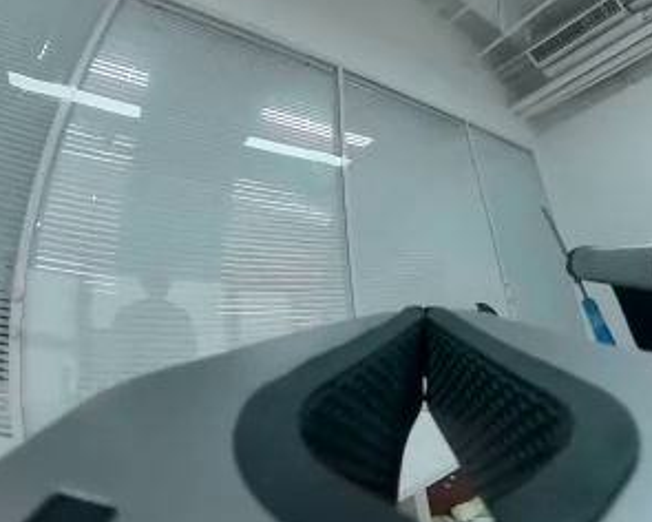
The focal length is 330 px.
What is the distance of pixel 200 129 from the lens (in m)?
1.177

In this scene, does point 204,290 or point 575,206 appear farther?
point 575,206

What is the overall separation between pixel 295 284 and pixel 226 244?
0.281m

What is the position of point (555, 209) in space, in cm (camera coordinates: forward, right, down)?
(251.4, 202.1, -34.7)

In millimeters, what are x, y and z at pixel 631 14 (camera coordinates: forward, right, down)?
(1324, 2262, -1707)

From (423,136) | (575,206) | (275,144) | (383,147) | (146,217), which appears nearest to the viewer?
(146,217)

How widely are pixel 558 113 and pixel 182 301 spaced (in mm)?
3264

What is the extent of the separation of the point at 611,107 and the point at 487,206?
1.678 m

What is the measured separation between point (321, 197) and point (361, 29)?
114.4 cm

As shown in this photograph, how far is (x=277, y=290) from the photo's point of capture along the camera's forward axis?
1257 millimetres

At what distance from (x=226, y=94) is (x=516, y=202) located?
82.54 inches

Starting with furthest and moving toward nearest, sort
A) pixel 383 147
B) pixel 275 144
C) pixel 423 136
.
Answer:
pixel 423 136 > pixel 383 147 > pixel 275 144

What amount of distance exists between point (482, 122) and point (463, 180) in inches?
27.22

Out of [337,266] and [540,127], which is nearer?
[337,266]

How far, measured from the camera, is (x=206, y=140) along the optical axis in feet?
3.893

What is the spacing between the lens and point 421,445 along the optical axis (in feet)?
4.151

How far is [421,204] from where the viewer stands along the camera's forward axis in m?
1.679

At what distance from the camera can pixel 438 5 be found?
2.071 meters

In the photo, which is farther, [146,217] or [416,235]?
[416,235]

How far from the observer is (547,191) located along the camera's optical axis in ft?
8.392

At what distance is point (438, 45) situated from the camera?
2075 millimetres

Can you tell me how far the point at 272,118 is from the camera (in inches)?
52.44

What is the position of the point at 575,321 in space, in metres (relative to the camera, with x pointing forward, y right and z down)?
(2.328, 1.941, 0.638)
